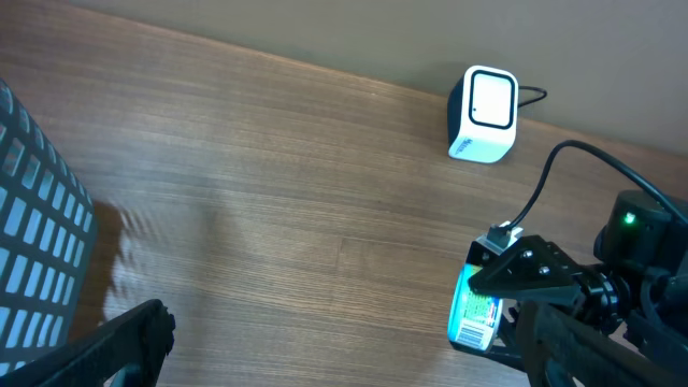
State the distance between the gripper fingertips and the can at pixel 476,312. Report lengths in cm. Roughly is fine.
23

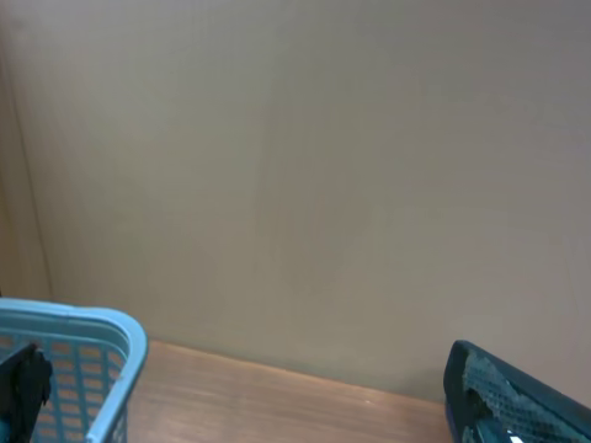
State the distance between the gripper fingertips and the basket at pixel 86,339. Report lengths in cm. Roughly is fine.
40

